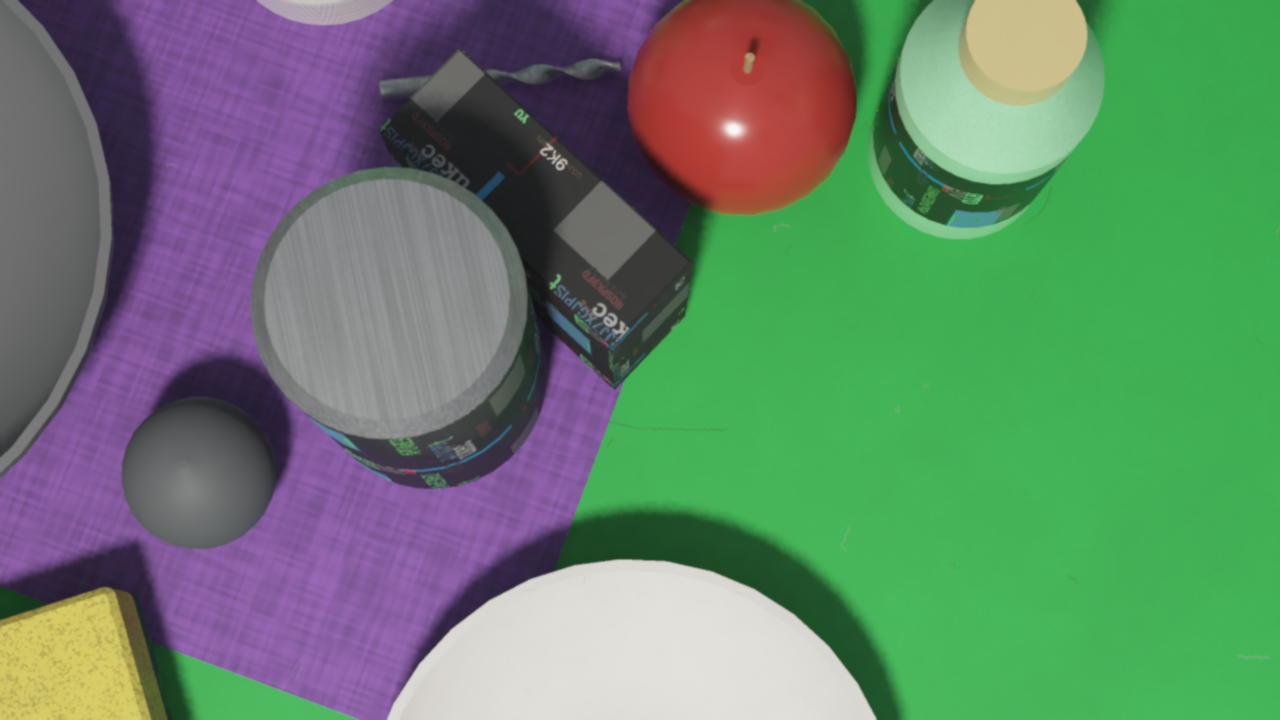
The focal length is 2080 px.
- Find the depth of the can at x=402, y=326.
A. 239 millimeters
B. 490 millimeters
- B.
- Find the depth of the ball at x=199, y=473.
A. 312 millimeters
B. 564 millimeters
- B.
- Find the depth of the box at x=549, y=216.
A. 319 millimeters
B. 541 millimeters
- B.
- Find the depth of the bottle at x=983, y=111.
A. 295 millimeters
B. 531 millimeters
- B.
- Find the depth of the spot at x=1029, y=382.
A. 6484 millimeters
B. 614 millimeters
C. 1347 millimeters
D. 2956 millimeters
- B.
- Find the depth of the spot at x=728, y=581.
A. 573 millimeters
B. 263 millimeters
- A.
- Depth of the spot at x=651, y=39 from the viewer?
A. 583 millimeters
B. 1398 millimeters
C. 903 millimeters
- A.
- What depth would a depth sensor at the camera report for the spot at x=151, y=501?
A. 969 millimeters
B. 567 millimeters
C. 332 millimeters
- B.
